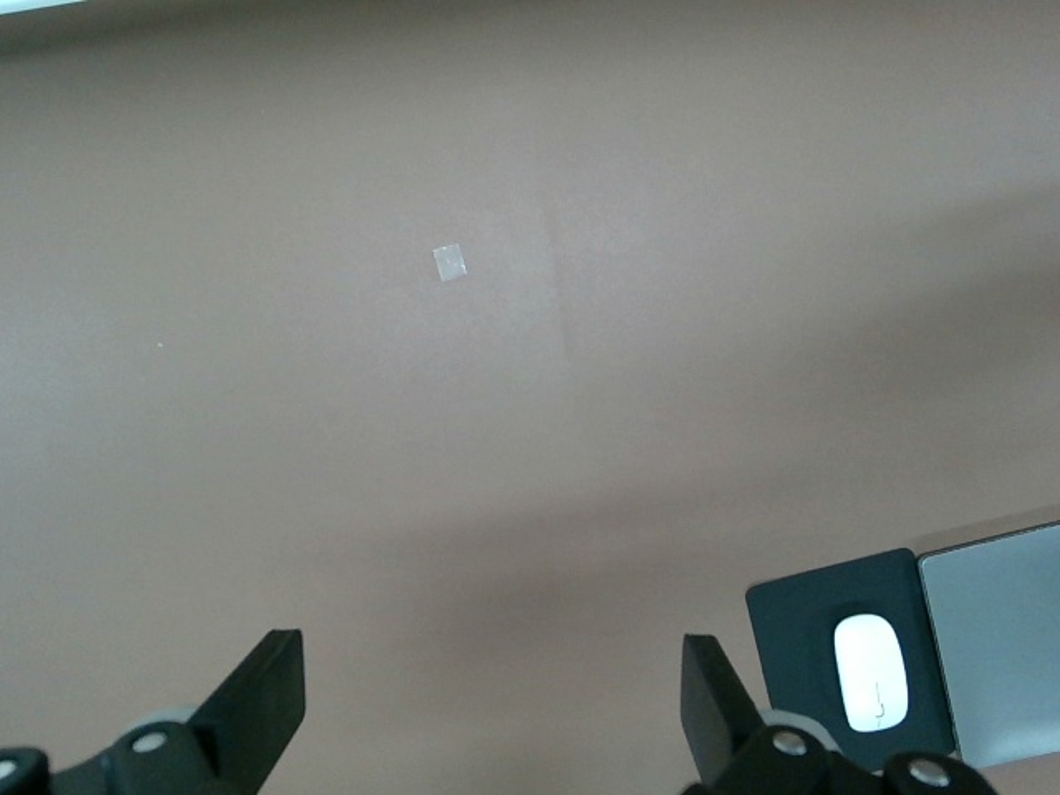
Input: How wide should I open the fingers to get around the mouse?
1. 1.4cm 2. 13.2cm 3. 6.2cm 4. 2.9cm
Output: 3. 6.2cm
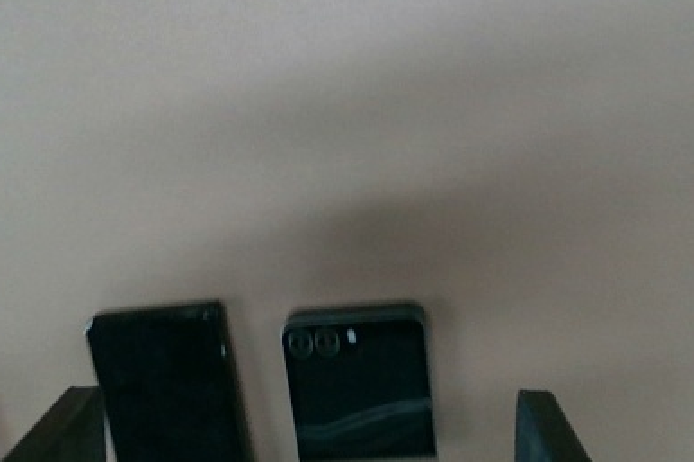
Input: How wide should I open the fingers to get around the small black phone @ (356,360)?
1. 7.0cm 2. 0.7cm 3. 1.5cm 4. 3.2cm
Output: 1. 7.0cm
